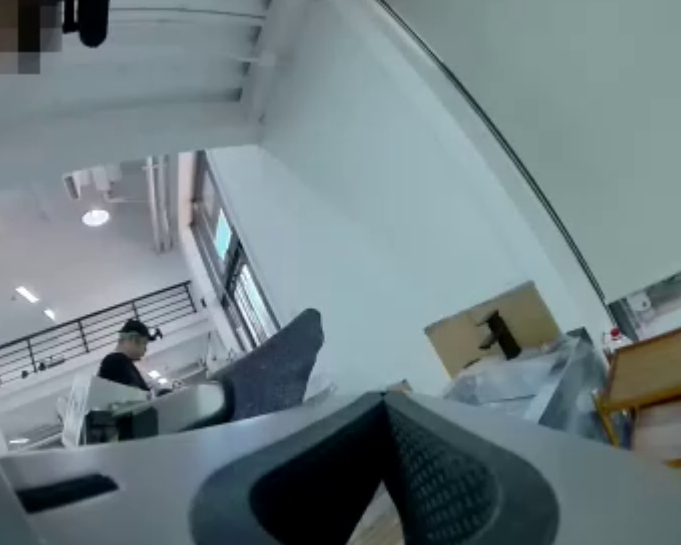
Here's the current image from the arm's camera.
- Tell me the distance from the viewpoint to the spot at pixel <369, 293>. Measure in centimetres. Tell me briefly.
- The spot at pixel <369, 293> has a depth from the camera of 168.8 centimetres.
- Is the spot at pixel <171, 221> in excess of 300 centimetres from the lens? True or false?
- true
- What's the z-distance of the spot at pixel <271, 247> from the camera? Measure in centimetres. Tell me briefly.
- The spot at pixel <271, 247> sits 260.9 centimetres from the camera.
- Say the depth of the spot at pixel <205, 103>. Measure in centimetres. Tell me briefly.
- Relative to the camera, the spot at pixel <205, 103> sits at a depth of 197.6 centimetres.
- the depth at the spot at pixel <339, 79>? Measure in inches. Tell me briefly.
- From where the picture was taken, the spot at pixel <339, 79> is about 52.8 inches away.
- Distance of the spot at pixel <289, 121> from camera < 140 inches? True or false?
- true
